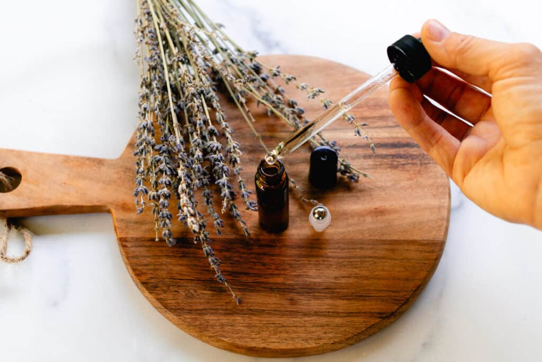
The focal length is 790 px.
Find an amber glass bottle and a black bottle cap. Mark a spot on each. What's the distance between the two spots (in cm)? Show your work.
Amber glass bottle: at (272, 196), depth ≈ 45.0 cm
Black bottle cap: at (409, 58), depth ≈ 43.1 cm
Offset in the image plane ≈ 10.6 cm
Depth offset = 45.0 - 43.1 = 1.9 cm
Straight-line distance = √(offset in the image plane² + depth offset²) = √(10.6² + 1.9²) = 10.8 cm
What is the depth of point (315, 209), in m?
0.476
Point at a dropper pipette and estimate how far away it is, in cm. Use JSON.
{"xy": [402, 64], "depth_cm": 43.7}
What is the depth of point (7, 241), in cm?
49.8
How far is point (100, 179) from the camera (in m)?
0.501
